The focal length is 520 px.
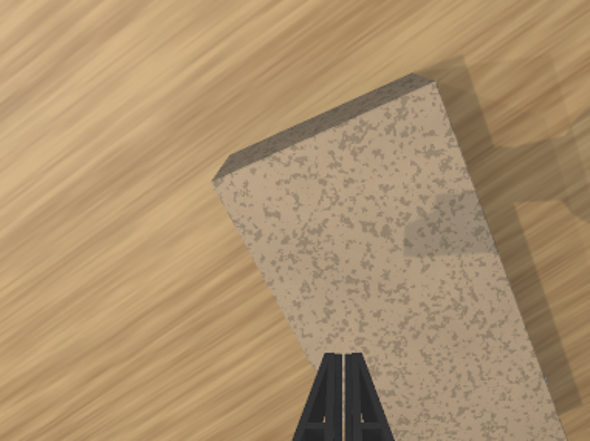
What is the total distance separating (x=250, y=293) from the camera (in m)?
0.303

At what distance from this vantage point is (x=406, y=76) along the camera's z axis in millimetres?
254

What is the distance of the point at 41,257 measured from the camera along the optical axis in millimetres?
299

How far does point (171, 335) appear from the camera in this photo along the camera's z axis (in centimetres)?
31.3

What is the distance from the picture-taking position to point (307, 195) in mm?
224

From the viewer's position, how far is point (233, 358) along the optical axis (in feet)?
1.041

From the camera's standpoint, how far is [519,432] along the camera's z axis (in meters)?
0.264

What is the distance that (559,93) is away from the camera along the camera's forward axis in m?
0.259
